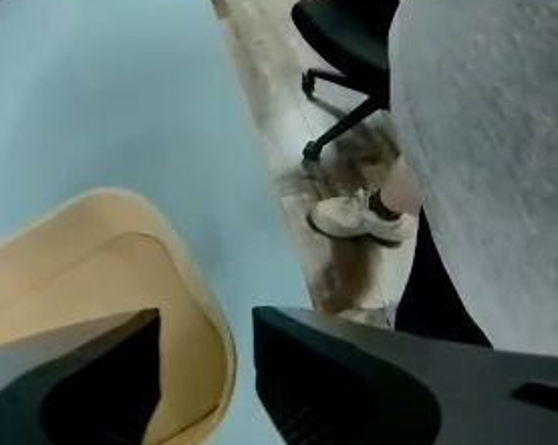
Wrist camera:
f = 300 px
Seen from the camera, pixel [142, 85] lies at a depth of 23.2 cm.
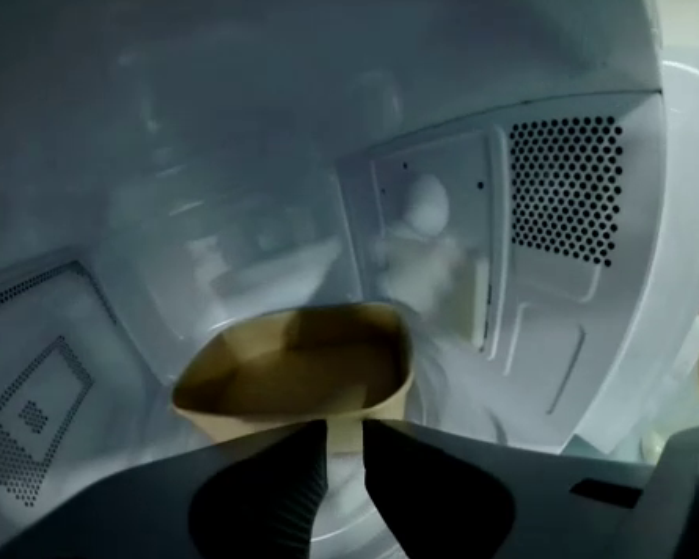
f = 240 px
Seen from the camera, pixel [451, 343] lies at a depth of 17.5 cm.
